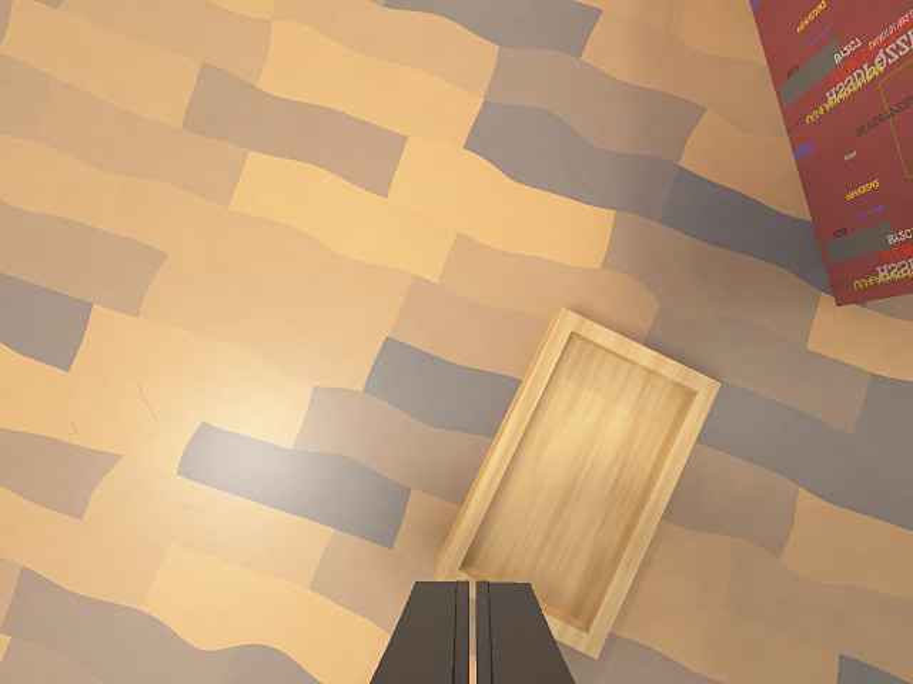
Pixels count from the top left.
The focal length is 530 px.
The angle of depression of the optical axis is 86°.
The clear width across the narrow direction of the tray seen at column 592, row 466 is 0.04m.
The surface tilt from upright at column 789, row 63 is 0°.
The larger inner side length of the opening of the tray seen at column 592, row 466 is 0.07m.
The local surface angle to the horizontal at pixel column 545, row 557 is 0°.
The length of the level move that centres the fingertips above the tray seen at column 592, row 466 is 0.03m.
